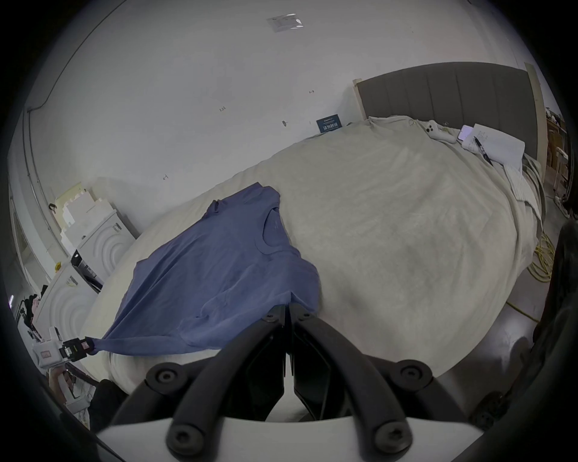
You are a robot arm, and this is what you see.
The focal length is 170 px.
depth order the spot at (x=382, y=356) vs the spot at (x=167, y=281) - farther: The spot at (x=167, y=281).
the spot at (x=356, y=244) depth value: 246 mm.
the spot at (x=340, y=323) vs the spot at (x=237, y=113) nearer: The spot at (x=340, y=323).
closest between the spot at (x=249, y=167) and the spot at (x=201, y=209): The spot at (x=201, y=209).
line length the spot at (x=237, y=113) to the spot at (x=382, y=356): 1312 mm.
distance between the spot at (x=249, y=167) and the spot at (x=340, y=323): 1074 mm.
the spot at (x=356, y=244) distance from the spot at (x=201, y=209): 702 mm.
